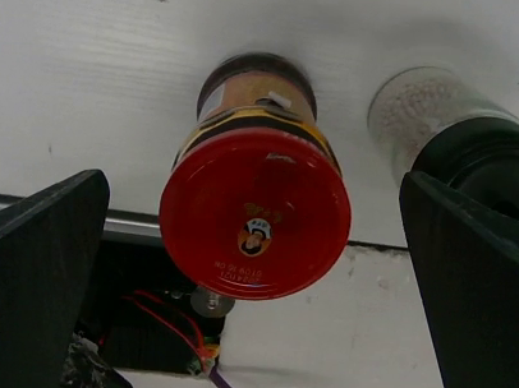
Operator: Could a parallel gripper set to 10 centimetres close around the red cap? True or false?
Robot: true
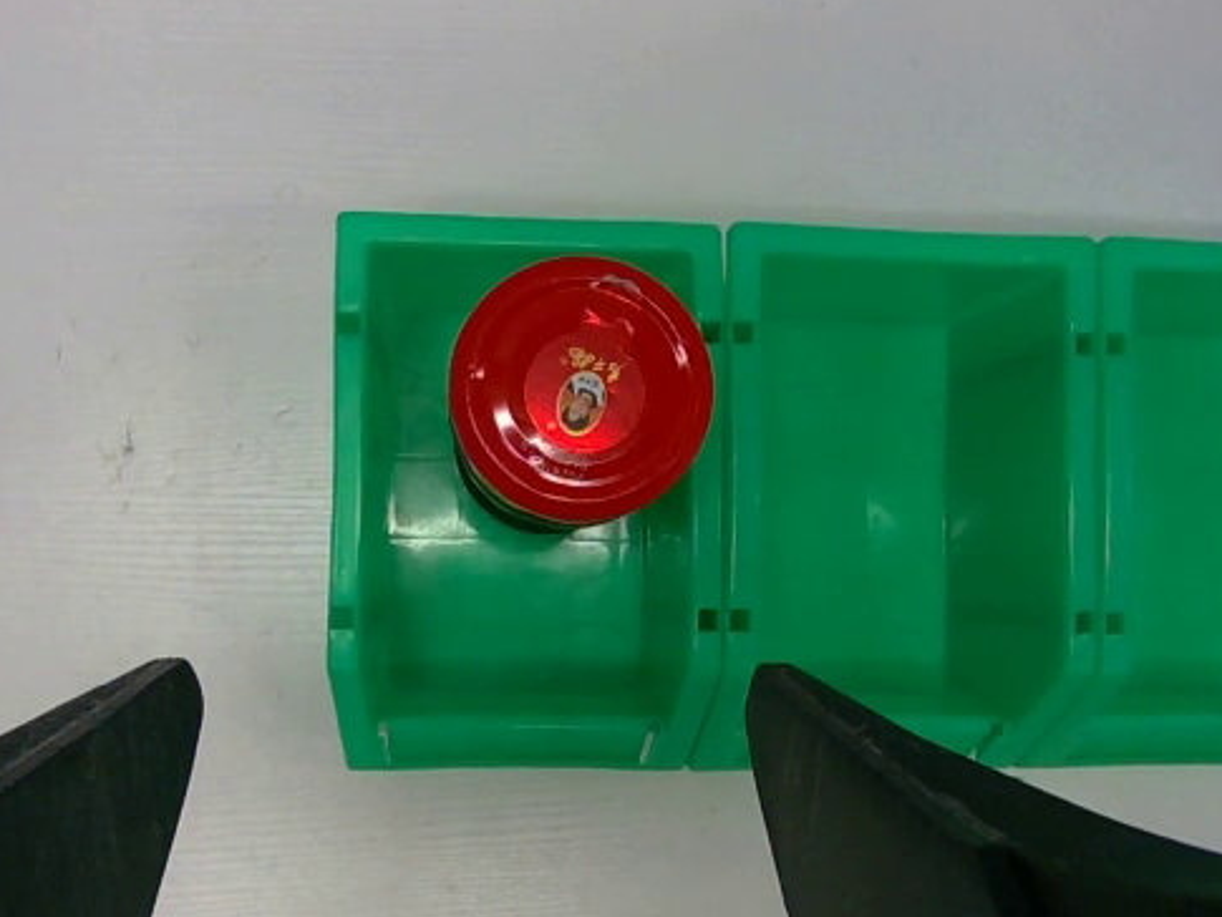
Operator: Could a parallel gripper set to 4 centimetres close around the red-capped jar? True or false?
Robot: false
